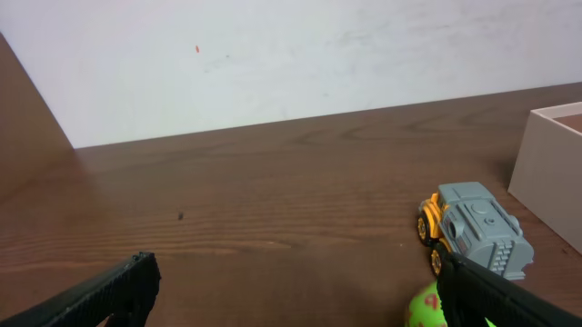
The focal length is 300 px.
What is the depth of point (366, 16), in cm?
50.2
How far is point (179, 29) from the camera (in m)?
0.516
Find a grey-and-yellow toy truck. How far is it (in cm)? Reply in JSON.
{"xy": [467, 226], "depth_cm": 22.7}
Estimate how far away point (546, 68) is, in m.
0.545
